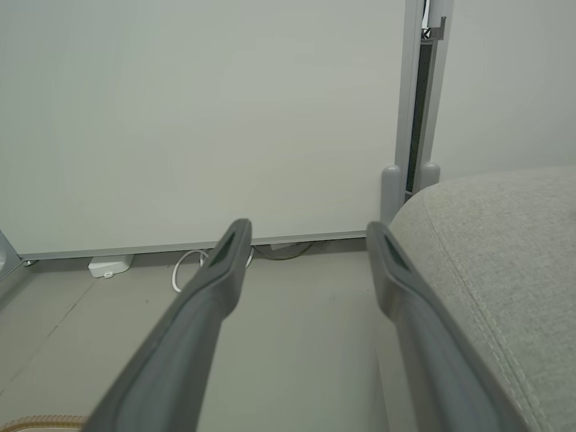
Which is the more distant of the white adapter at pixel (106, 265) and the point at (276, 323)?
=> The white adapter at pixel (106, 265), it's more distant.
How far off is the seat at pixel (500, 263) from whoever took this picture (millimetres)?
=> Estimated at 197 mm.
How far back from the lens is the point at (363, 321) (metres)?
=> Depth: 0.577 m.
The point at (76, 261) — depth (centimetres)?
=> 86.5 cm.
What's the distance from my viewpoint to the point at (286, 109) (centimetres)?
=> Looks like 55.2 cm.
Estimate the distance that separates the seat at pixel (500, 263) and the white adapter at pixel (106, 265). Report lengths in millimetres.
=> roughly 862 mm
